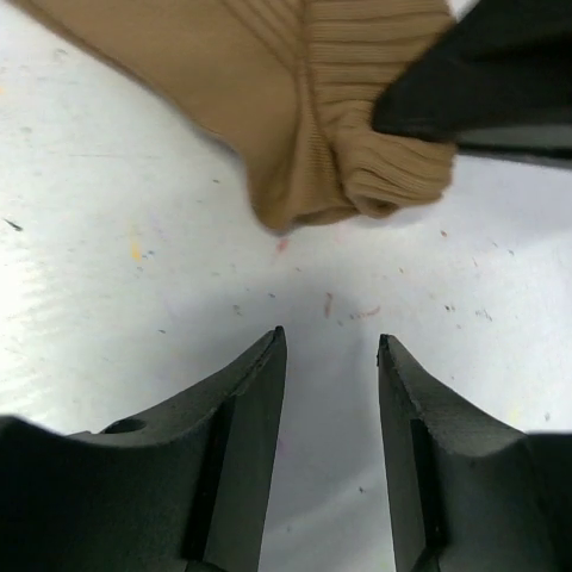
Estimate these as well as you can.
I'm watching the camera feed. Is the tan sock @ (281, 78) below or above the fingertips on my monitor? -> The tan sock @ (281, 78) appears above the fingertips in the photo.
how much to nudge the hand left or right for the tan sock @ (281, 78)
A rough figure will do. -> Estimate: 2 centimeters left.
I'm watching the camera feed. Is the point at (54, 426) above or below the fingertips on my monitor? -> The point at (54, 426) appears below the fingertips in the camera image.
